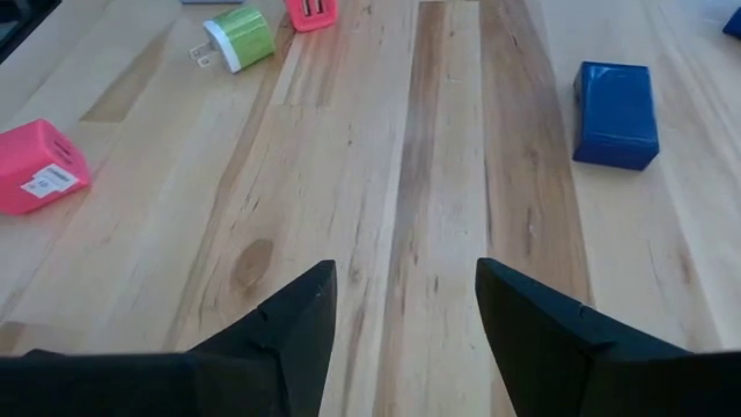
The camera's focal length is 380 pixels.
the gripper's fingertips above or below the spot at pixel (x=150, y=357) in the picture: above
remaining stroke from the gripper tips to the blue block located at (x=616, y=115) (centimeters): 9.6
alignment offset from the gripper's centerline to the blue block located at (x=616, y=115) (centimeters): right: 10.9; up: 3.5
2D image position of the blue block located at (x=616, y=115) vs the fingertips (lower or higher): higher
